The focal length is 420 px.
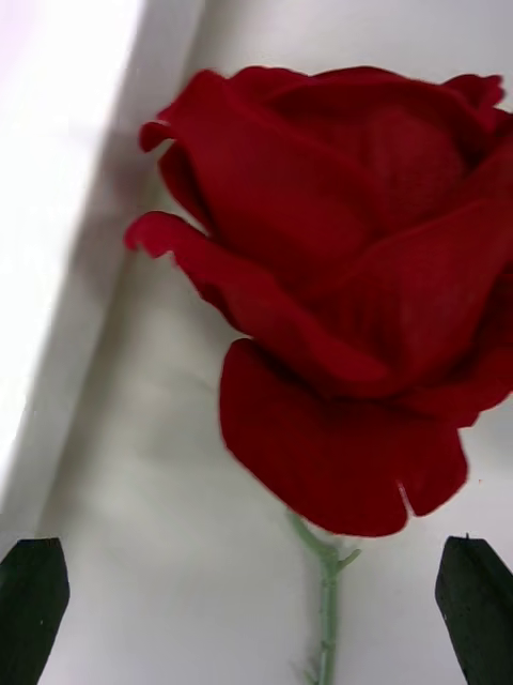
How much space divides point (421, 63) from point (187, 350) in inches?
4.02

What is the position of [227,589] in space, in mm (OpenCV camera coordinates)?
(-10, 90, 152)

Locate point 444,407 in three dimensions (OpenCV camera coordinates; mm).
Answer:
(35, 12, 77)

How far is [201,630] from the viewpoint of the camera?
156mm

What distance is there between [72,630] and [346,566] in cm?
10.5

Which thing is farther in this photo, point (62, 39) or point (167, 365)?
point (167, 365)

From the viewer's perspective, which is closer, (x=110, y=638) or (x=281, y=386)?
(x=281, y=386)

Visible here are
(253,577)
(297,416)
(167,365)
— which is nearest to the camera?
(297,416)

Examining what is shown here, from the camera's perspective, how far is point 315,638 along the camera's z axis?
0.16m

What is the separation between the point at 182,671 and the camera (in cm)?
16.1

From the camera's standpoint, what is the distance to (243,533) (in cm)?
14.6

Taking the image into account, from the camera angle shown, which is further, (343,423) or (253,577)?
(253,577)

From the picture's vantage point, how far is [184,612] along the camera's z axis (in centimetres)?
15.4

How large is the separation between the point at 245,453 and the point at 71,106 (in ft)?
0.29

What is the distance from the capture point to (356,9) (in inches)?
4.19

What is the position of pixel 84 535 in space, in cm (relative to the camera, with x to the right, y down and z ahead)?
(-5.9, 6.7, 14.4)

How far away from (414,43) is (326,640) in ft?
0.65

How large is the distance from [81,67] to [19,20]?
1.7cm

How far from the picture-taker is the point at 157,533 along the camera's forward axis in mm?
145

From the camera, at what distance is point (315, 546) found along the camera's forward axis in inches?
5.77

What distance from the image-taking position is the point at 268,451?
0.07 metres

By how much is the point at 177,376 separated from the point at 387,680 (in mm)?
150

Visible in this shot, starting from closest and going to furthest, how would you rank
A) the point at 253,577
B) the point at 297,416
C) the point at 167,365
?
the point at 297,416 < the point at 167,365 < the point at 253,577
